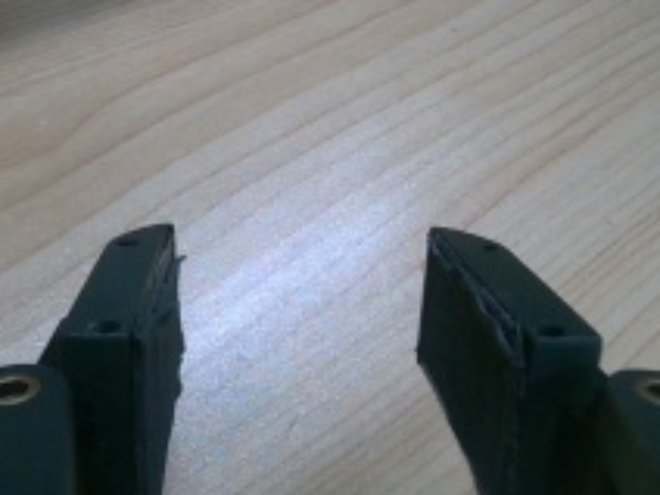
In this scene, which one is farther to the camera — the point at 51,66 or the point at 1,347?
the point at 51,66

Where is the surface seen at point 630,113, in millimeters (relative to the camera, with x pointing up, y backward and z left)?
(38, -208, -86)

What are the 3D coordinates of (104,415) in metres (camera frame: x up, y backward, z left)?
(-0.020, -0.076, 0.027)

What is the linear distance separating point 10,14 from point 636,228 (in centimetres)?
16.8

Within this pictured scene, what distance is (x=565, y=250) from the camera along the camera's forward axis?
17.3 centimetres

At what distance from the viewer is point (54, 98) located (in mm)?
154

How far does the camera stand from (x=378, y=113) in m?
0.180

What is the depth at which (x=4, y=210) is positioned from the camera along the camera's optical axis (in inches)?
5.36

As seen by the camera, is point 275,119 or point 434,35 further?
point 434,35

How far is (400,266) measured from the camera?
0.514 ft

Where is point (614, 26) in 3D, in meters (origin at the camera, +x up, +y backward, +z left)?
(0.070, -0.229, -0.089)

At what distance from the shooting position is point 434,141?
0.181 meters

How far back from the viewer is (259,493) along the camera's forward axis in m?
0.121

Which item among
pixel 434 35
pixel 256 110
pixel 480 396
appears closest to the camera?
pixel 480 396

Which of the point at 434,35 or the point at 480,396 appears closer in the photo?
the point at 480,396

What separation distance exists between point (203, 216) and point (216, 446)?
0.052 meters

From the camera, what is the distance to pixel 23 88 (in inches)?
6.03

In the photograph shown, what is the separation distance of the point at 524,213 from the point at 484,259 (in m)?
0.083

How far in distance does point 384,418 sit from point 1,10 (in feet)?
0.440

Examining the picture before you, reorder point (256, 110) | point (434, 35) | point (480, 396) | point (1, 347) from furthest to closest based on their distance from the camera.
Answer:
point (434, 35) > point (256, 110) > point (1, 347) > point (480, 396)

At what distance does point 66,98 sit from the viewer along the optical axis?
0.510 feet

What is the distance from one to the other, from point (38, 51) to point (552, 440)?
0.471 ft

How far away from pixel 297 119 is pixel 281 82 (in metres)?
0.013
